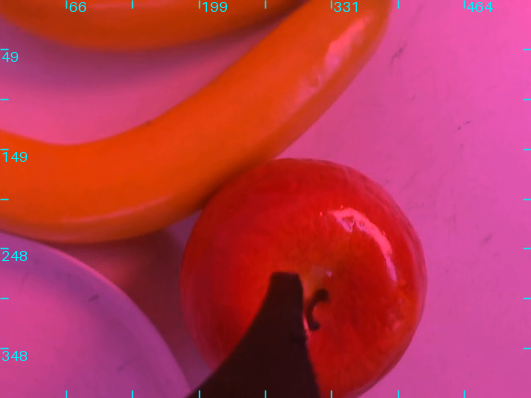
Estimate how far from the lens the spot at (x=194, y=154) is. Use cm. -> 17.0 cm
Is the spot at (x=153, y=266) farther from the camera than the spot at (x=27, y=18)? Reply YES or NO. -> YES
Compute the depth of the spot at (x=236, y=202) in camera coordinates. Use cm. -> 14.8 cm
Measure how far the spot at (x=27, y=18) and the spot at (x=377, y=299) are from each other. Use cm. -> 15.3 cm
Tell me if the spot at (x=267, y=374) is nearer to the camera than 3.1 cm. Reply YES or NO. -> NO
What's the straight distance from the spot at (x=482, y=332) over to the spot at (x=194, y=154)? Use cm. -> 13.5 cm
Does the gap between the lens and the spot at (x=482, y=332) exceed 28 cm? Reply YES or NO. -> NO
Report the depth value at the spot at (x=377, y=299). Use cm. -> 13.8 cm
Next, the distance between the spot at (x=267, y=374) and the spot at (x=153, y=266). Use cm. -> 14.5 cm
